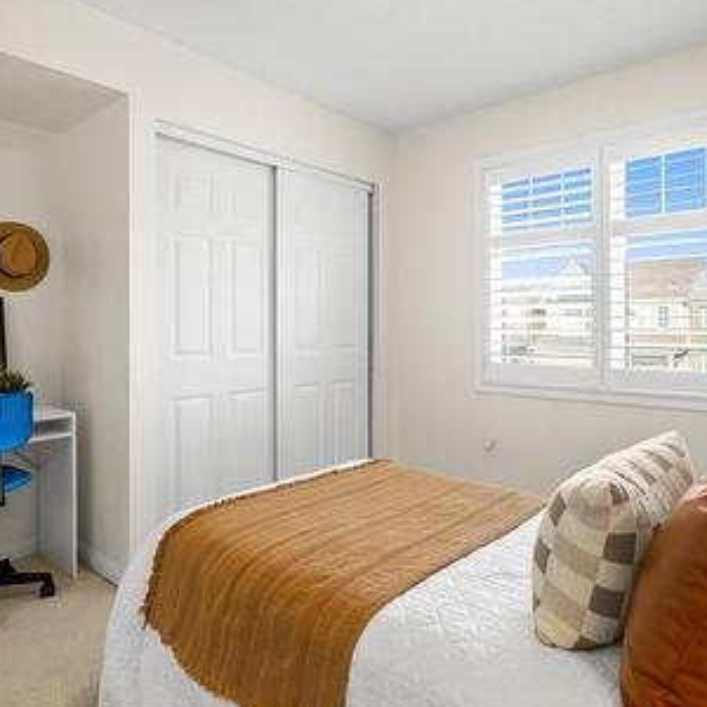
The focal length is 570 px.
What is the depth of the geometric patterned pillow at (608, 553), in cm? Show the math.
Opposite edges: (666, 432), (563, 650)
True size ≈ 43.6 cm
Size in the image = √((666 - 563)² + (650 - 432)²) = 241 px
Distance from the camera = focal length × true size / size in the image = 570 × 43.6 / 241 = 103.1 cm
